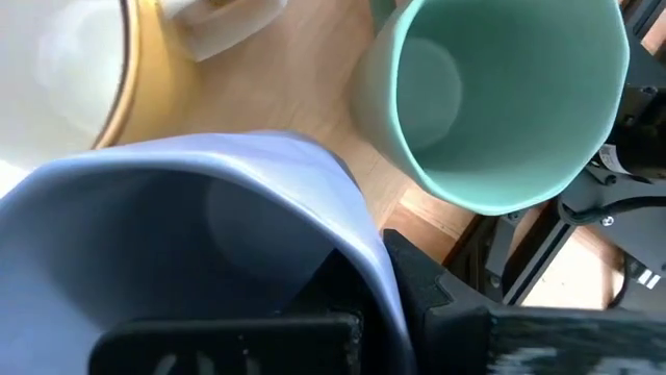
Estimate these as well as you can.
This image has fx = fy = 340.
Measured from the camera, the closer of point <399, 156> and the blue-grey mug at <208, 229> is point <399, 156>.
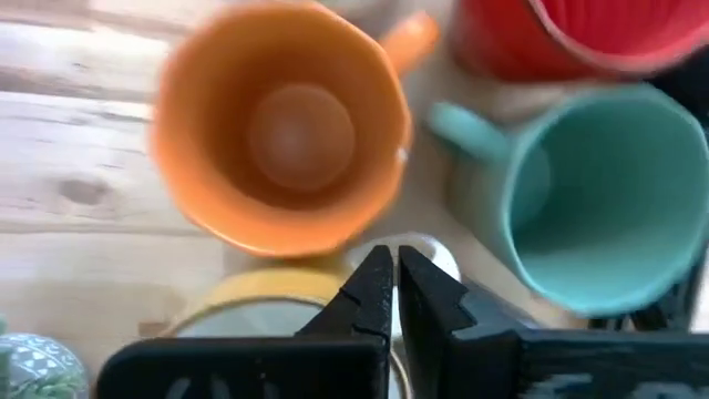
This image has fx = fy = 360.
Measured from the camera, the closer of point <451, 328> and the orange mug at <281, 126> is point <451, 328>.
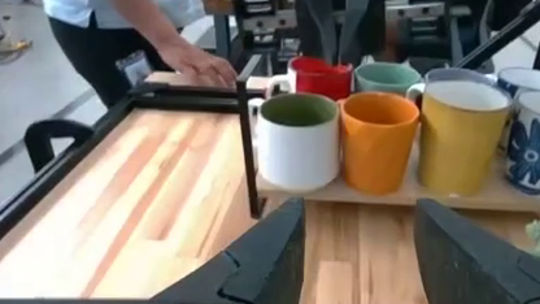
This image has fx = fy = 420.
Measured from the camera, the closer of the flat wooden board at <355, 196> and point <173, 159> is the flat wooden board at <355, 196>.
